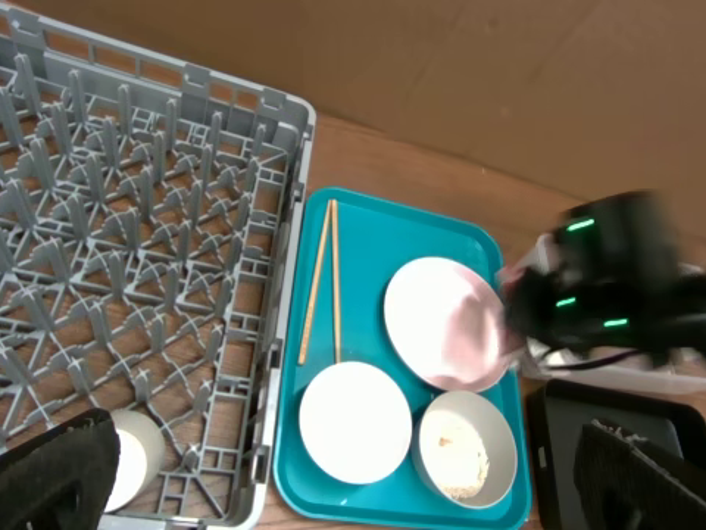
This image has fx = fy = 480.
How far from the surface at (649, 411) is the surface at (272, 265)?
a) 0.834 meters b) 0.560 meters c) 0.376 meters d) 1.241 meters
b
Which is at a greater distance from the camera, the surface at (649, 411) or the surface at (474, 393)?
a) the surface at (474, 393) b) the surface at (649, 411)
b
Is the camera more than 0.3 meters away from the surface at (265, 424)?
a) Yes b) No
a
is the surface at (311, 178) further away than 0.3 meters from cam
a) Yes b) No
a
Which is farther from the spot the photo was taken from, the surface at (518, 143) or the surface at (209, 331)?
a) the surface at (209, 331) b) the surface at (518, 143)
b
Report the depth value at the surface at (272, 265).
a) 2.405 meters b) 1.152 meters c) 0.552 meters d) 0.264 meters
c
I want to know how far the surface at (209, 331) is from the surface at (311, 178).
a) 0.915 meters b) 0.272 meters c) 0.499 meters
b
